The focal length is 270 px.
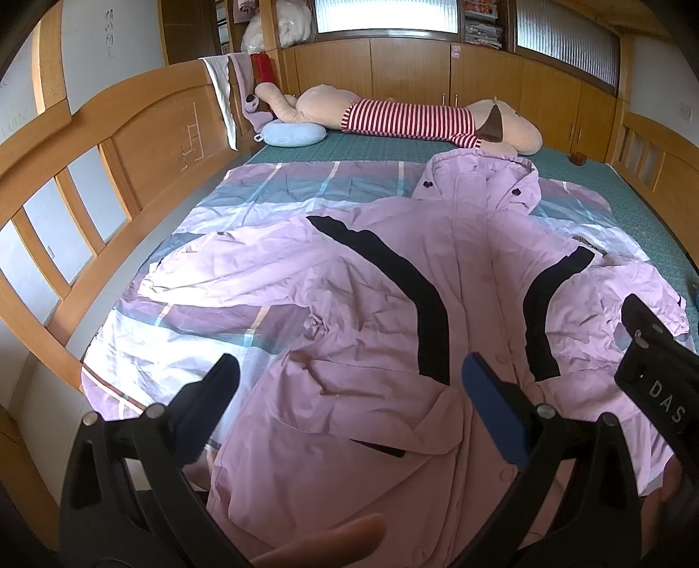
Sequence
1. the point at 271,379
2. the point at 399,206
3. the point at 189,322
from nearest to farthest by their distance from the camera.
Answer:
the point at 271,379 < the point at 189,322 < the point at 399,206

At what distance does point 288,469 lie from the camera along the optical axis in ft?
0.689

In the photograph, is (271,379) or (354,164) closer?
(271,379)

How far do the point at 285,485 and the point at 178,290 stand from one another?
0.399 metres

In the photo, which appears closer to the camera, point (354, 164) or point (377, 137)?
point (354, 164)

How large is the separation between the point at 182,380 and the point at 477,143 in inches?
45.53

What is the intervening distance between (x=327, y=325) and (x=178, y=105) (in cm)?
82.6

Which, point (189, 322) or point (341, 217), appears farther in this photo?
point (341, 217)

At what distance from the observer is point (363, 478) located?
20.9cm

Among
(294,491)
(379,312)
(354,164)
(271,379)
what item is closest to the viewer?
(294,491)

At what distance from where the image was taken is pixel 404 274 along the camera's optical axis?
0.416 meters

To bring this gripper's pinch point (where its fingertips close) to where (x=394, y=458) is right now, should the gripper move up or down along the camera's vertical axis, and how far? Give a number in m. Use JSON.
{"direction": "down", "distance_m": 0.145}

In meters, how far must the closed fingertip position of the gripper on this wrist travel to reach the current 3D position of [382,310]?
0.236

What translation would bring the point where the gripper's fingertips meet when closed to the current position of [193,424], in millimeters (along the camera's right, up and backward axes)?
(-49, -11, 65)

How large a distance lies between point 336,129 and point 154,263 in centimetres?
91.6

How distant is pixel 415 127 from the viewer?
3.132 ft

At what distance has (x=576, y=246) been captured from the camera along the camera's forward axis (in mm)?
447

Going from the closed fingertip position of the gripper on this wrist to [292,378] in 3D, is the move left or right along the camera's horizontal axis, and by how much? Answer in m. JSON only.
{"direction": "left", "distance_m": 0.062}

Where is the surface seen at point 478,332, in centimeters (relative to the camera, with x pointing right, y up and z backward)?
(17.8, -7.4, -33.8)

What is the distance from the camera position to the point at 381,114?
0.955m

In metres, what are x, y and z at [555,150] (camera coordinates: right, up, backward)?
(1.166, 0.729, -1.055)

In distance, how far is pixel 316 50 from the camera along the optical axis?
100.4 cm

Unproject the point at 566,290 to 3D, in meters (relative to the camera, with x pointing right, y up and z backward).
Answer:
(0.369, -0.020, -0.348)

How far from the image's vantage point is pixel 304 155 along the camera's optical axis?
941 mm

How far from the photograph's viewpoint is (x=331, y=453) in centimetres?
23.0

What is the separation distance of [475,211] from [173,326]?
2.032 feet

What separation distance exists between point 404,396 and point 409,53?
1431mm
